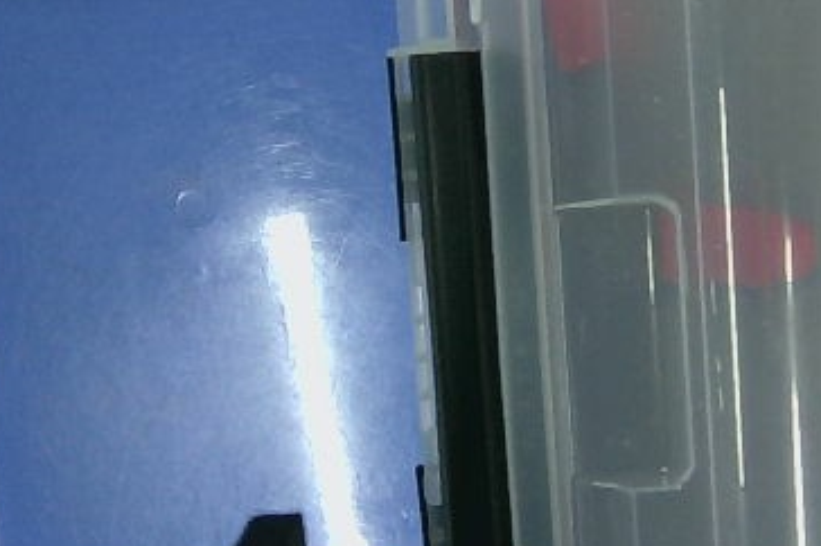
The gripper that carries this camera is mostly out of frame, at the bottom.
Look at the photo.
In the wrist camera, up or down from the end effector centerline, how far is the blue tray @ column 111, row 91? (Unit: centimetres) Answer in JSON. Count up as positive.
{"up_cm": 5}
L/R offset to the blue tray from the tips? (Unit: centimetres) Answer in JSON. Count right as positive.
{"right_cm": -21}
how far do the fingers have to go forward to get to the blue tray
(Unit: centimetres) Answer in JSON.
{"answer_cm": 30}
